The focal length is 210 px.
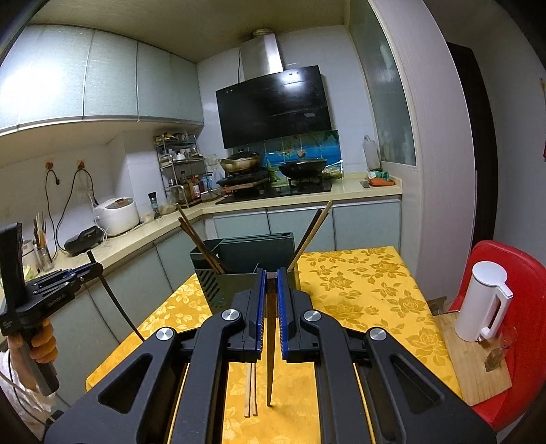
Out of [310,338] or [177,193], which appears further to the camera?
[177,193]

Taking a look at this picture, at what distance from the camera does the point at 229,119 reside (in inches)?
58.83

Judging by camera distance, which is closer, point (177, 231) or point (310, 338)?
point (310, 338)

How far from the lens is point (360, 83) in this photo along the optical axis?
4.073 feet

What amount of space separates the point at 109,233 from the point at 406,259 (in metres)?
1.673

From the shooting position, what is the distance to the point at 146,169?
51.21 inches

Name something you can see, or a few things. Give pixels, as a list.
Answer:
- wooden board (474, 369)
- white kettle (485, 301)
- holder (235, 273)
- red stool (512, 260)

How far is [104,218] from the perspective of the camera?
947 millimetres

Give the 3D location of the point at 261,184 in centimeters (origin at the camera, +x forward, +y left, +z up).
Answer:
(144.6, 6.3, 27.5)

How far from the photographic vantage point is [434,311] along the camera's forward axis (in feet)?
2.472

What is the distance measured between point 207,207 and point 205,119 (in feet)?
3.061

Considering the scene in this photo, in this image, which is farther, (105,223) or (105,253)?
(105,223)

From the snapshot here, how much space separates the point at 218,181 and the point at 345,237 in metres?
0.882

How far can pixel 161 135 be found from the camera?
132.2 centimetres

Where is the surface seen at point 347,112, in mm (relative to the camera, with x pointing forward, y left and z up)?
(1354, -574, 845)

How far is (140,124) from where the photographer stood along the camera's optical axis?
42.80 inches

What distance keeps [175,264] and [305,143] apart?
48.89 inches

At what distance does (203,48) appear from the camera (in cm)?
128.5
